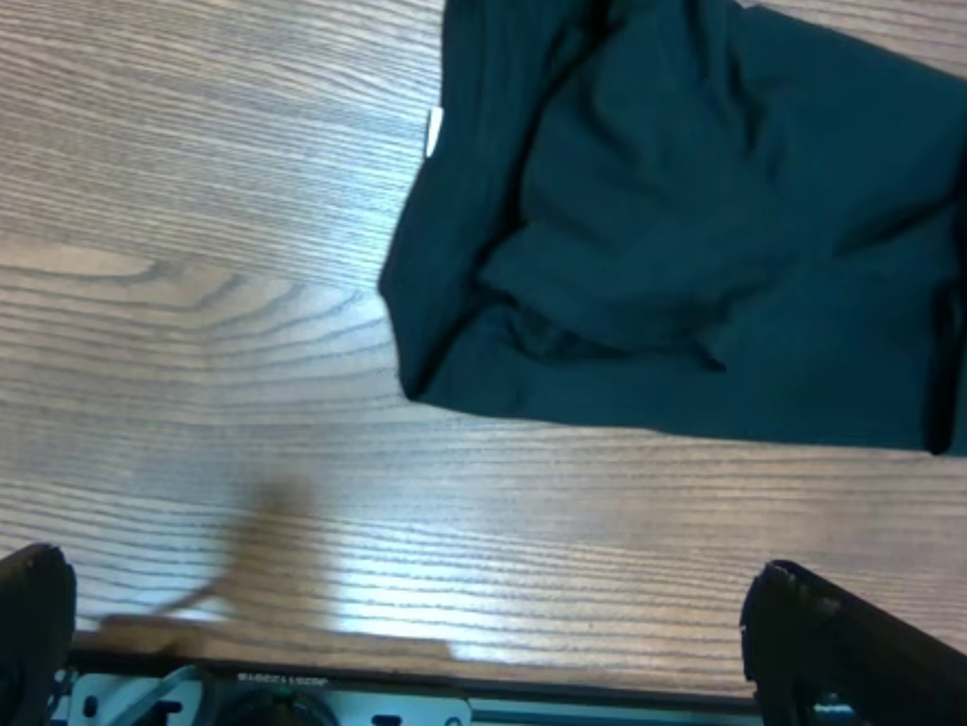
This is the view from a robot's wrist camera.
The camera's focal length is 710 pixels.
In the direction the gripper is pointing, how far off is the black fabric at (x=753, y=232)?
29.9 centimetres
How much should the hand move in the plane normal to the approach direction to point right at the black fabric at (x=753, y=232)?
18.5 centimetres to the right, 4.8 centimetres down
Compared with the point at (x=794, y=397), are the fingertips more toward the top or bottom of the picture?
bottom
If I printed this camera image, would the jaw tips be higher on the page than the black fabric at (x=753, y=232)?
no
